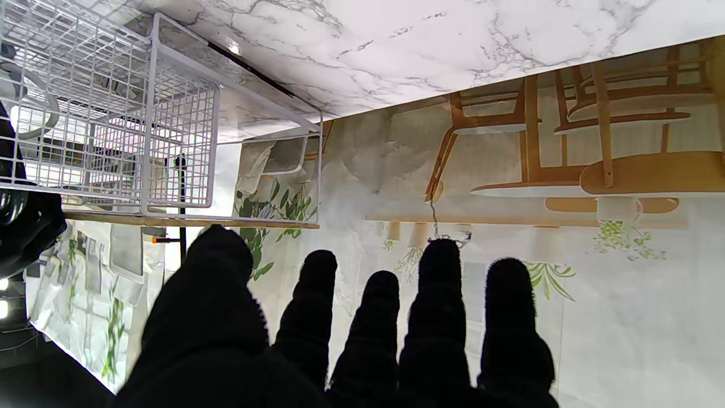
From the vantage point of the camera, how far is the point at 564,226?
453 millimetres

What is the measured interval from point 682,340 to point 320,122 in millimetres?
562

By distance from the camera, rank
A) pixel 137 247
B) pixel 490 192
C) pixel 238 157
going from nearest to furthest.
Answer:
1. pixel 490 192
2. pixel 238 157
3. pixel 137 247

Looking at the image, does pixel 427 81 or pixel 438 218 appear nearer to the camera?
pixel 427 81

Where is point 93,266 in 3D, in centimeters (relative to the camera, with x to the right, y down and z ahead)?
(-160.4, 30.0, 187.4)

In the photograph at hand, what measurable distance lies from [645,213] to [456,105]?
0.354m

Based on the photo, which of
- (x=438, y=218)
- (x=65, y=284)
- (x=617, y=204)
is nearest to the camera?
(x=617, y=204)

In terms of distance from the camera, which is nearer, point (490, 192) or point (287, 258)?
point (490, 192)

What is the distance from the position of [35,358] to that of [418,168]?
22.979 feet

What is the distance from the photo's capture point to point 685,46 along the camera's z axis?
447 mm

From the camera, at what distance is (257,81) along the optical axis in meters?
0.374

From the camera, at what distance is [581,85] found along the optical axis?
497 millimetres

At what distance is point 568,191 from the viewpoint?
0.462 m

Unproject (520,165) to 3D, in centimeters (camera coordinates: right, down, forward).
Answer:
(27.4, -8.6, 51.4)

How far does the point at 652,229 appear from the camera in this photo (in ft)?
1.297

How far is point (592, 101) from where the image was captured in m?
0.480

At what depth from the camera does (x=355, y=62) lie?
330 millimetres

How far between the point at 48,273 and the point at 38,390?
149.68 inches

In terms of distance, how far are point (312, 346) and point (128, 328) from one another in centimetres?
189.4

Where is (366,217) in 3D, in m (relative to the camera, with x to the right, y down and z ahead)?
(0.024, 0.001, 0.681)

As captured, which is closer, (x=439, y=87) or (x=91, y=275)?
(x=439, y=87)

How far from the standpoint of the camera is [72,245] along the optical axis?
211.6cm

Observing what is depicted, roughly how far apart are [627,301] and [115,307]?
210.1cm
